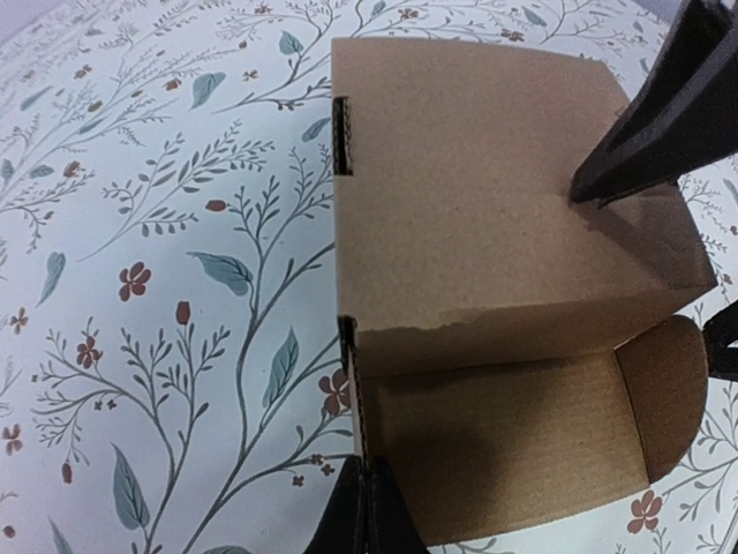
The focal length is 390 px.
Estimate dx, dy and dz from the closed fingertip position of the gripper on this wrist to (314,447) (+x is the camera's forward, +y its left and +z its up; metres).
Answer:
(0.028, 0.017, -0.006)

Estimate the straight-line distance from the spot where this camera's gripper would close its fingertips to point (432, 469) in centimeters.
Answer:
3.1

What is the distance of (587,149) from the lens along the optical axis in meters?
0.101

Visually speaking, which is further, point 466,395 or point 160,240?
point 160,240

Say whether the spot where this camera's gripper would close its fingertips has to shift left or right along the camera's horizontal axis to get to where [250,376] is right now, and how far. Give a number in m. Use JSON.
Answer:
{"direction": "left", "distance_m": 0.040}

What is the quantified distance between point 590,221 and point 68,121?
27.9cm

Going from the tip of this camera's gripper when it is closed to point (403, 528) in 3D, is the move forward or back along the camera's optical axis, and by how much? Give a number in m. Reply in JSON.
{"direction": "back", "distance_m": 0.031}

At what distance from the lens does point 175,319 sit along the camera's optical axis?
0.453 ft

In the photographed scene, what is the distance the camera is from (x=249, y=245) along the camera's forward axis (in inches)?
6.01

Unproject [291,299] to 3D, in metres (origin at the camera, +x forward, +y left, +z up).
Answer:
(0.143, 0.028, -0.011)

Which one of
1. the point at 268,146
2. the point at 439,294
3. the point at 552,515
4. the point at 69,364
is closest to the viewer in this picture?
the point at 439,294

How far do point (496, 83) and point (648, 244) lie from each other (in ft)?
0.221

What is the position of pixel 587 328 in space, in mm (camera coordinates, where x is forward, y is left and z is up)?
(101, -65, -17)

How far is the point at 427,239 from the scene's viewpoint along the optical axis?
86mm

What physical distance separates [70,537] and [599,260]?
0.657 ft

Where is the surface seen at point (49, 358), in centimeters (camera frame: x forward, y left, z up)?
(12.7, 13.5, -3.7)

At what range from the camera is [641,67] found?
0.236 meters

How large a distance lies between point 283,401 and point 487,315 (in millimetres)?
78

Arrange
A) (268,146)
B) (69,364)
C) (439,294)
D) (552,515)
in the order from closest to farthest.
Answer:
(439,294), (552,515), (69,364), (268,146)

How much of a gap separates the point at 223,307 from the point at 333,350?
0.045m

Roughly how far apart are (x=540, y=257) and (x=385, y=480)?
0.201 feet

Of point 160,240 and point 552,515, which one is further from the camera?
point 160,240

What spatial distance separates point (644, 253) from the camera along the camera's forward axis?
87 millimetres

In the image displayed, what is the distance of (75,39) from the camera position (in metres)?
0.239

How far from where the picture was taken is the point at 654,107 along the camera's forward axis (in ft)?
0.248

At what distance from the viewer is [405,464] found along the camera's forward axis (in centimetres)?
11.3

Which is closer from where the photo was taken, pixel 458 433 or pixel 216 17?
pixel 458 433
